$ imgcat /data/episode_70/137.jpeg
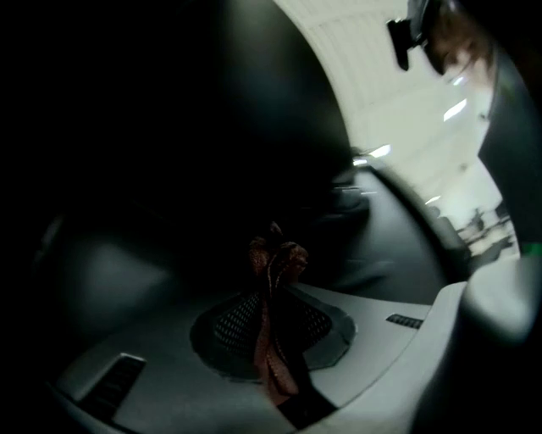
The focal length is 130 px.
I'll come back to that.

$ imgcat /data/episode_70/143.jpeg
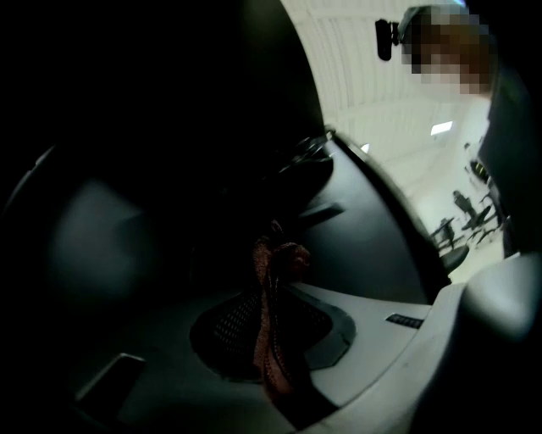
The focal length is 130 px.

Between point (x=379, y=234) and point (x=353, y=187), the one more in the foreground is point (x=379, y=234).
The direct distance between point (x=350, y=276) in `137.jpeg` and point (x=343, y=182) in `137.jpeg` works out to 0.132 m.
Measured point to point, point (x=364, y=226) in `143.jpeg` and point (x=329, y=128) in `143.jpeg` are 0.235 m apart.
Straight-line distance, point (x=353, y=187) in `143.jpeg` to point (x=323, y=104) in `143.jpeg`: 2.127 m.
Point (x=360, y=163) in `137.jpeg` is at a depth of 0.199 m.
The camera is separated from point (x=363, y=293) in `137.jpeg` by 0.104 m.
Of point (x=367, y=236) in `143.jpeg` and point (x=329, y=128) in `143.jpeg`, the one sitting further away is point (x=329, y=128) in `143.jpeg`.
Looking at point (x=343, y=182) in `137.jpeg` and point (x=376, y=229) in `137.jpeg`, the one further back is point (x=343, y=182) in `137.jpeg`.
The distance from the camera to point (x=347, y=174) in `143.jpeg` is 0.179 m.
